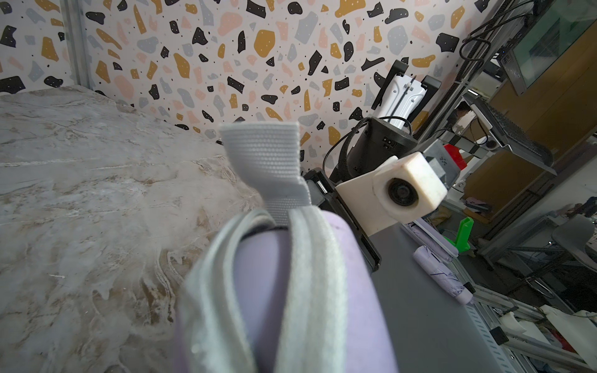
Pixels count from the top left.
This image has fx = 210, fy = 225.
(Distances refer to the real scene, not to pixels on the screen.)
> I want to know how far the spot at (158, 23) is from the spot at (447, 21).
about 774 millimetres
> hey which is further back, the spot at (361, 217) or the spot at (404, 103)
the spot at (404, 103)
> For this image, is the spot at (442, 109) less than 300 millimetres away from the camera? Reply YES or NO.
NO
> How far away from the viewer does the spot at (158, 23) sit?
about 567 millimetres
> Give the depth of the spot at (425, 66) relative to the camera.
about 604 millimetres
